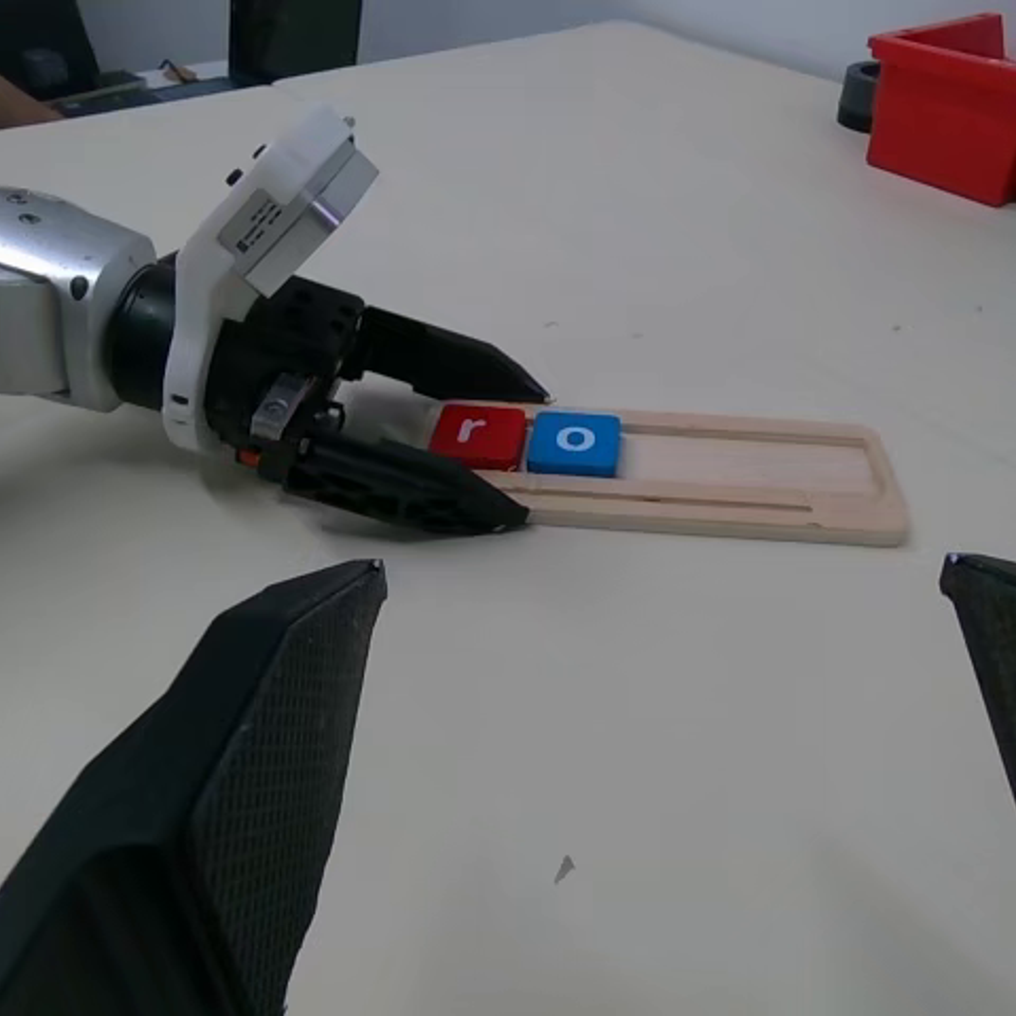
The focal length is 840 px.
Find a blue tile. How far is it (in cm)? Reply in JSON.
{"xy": [572, 443], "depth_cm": 32.5}
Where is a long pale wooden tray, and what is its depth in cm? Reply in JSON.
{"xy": [746, 477], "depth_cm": 32.9}
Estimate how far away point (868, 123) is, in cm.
67.8
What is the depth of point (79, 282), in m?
0.260
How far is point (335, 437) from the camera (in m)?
0.272
